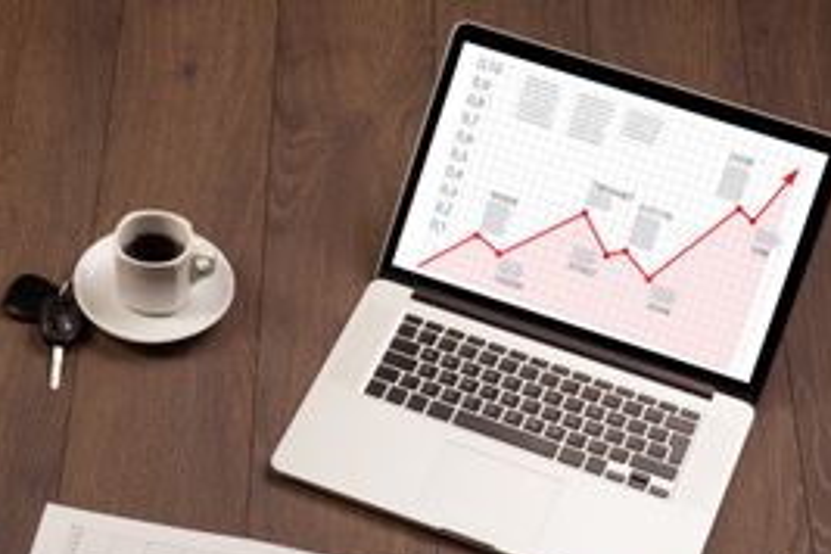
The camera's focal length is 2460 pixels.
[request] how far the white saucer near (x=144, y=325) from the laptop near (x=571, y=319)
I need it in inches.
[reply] 14.9 inches
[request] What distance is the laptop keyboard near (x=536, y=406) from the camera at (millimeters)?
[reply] 2154 millimeters
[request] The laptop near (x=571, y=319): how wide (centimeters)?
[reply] 35.1 centimeters
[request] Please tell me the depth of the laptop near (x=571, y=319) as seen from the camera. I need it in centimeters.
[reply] 217.9 centimeters
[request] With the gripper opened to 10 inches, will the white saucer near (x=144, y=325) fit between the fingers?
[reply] yes
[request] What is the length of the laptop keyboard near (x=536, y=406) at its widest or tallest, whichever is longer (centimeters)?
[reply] 27.9 centimeters
